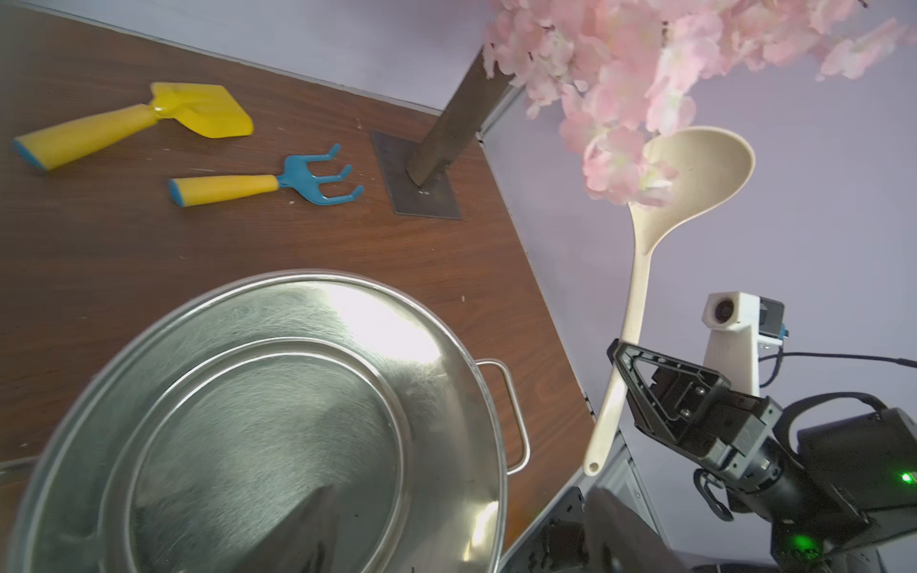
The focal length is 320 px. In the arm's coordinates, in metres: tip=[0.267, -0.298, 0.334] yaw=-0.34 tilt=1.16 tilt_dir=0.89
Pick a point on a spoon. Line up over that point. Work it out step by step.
Spoon: pixel (711, 156)
Going straight down, the gripper lands at: (259, 516)
Offset right in the image ≈ 0.197 m
Offset up in the image ≈ 0.232 m
Image right, in the arm's axes = (cos(yaw), sin(yaw)) = (cos(-0.34), sin(-0.34)) = (0.943, -0.333)
Image up, in the arm's axes = (-sin(yaw), cos(yaw)) = (0.333, 0.943)
Move = offset right · image right + offset up · image up = 0.197 · (0.943, -0.333) + 0.232 · (0.333, 0.943) = (0.263, 0.153) m
New position = tip + move = (0.267, -0.298) + (0.263, 0.153) = (0.530, -0.145) m
Length of the move = √(0.263² + 0.153²) = 0.304 m
Lined up to begin with (within 0.02 m)? 0.304 ≥ 0.02, so no
